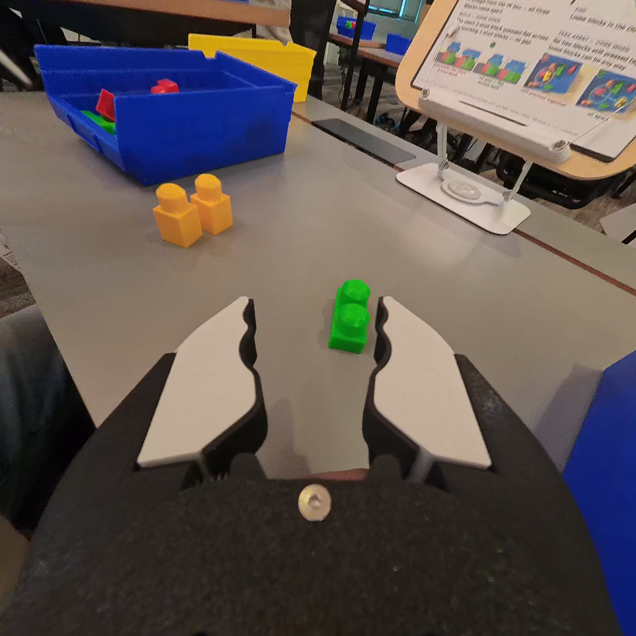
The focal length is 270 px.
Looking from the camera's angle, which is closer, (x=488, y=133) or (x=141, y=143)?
(x=141, y=143)

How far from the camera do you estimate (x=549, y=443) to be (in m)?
0.220

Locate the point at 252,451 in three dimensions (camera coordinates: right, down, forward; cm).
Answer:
(-1.8, 3.7, 7.5)

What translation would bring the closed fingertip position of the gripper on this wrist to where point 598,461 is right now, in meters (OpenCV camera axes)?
(0.189, 0.106, 0.036)

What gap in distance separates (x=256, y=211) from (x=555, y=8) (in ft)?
1.417

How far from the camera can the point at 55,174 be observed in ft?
1.155

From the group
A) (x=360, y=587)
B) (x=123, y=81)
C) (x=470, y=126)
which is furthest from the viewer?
(x=123, y=81)

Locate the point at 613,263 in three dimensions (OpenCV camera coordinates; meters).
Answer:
(0.476, -0.087, 0.429)

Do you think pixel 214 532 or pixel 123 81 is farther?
pixel 123 81

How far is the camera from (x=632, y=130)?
0.296 m

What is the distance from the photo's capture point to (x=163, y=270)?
0.276 metres

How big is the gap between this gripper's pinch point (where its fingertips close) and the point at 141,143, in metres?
0.344

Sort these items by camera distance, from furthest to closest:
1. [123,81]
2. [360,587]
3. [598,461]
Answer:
1. [123,81]
2. [598,461]
3. [360,587]

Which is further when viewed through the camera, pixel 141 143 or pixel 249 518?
pixel 141 143

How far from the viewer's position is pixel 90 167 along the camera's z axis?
0.375 metres

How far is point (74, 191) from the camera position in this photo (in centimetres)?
33.6

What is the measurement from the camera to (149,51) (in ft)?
1.414

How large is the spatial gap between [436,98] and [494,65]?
74 millimetres

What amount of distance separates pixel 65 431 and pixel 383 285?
0.479 m

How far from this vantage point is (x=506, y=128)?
338 mm

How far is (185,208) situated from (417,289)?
0.273 meters

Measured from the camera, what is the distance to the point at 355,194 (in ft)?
1.468

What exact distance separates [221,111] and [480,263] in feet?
1.368

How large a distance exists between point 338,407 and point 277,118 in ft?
1.548

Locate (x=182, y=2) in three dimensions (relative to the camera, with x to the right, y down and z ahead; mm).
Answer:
(-296, -688, 581)

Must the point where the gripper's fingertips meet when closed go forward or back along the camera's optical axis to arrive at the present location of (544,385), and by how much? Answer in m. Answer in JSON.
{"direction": "forward", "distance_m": 0.113}

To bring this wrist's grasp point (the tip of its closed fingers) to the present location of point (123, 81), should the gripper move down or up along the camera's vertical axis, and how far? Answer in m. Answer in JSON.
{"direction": "up", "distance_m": 0.369}
